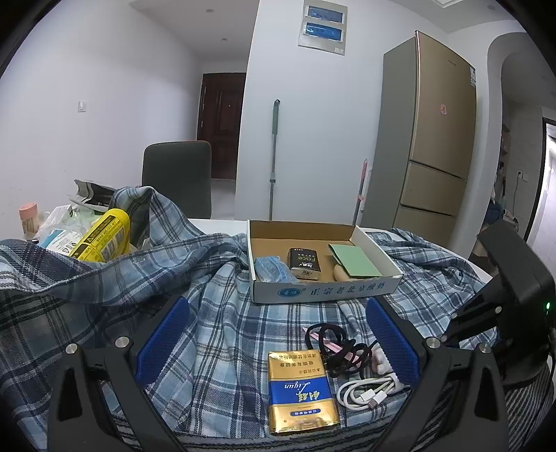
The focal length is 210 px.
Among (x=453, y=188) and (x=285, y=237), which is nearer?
(x=285, y=237)

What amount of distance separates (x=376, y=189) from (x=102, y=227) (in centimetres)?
147.1

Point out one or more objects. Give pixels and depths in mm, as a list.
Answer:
- blue pouch [273, 269]: 299 mm
- blue plaid cloth [222, 313]: 240 mm
- dark packet [305, 264]: 333 mm
- yellow can [102, 240]: 173 mm
- chair [177, 173]: 913 mm
- open cardboard box [323, 285]: 271 mm

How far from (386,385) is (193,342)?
7.98 inches

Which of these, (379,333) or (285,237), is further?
(285,237)

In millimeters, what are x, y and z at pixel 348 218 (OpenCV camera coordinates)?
(538, -122, 1575)

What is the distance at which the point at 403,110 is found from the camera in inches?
35.98

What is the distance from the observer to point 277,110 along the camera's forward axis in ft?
4.010

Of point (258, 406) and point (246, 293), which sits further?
point (246, 293)

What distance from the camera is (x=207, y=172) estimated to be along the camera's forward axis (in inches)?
40.51

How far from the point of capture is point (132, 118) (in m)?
1.599

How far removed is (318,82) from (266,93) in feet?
1.175

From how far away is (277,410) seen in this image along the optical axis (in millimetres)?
131

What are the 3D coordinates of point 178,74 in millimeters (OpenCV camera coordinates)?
(-1456, -2347, 2220)

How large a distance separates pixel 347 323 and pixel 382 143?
4.440 feet

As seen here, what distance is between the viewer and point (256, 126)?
1279 millimetres

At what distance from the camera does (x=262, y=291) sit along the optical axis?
0.262 m

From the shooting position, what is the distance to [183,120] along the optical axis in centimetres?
289.9
